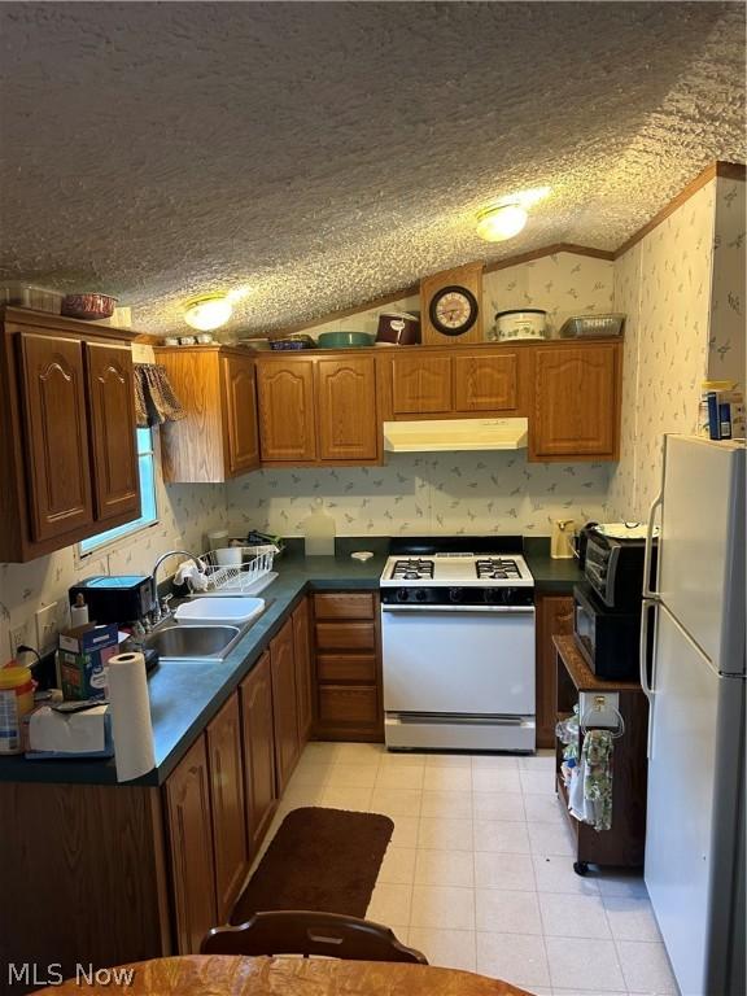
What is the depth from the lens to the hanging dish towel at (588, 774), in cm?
242.6
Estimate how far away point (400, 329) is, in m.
3.672
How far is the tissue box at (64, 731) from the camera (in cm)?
175.8
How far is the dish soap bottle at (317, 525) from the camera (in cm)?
408.6
